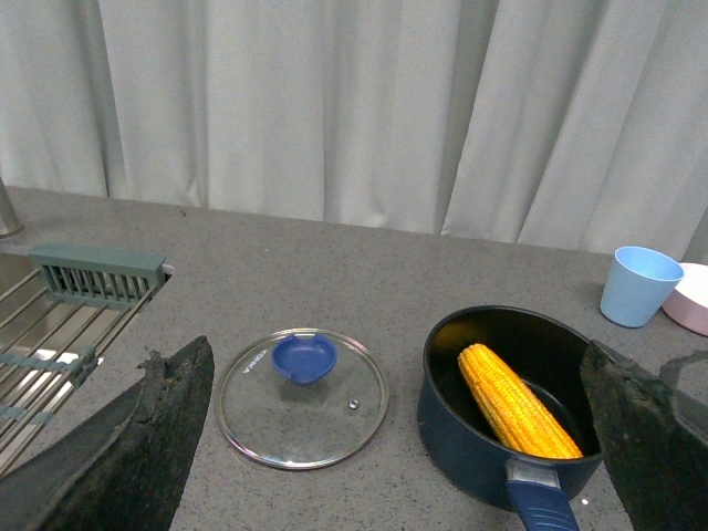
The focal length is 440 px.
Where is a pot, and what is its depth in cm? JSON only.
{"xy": [544, 351], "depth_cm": 43.6}
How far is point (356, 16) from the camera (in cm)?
58.2
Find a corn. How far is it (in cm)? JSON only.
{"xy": [524, 426], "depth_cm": 35.0}
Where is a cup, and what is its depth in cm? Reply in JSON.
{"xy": [645, 276], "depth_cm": 51.3}
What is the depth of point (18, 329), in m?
0.59
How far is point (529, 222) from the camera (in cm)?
70.0
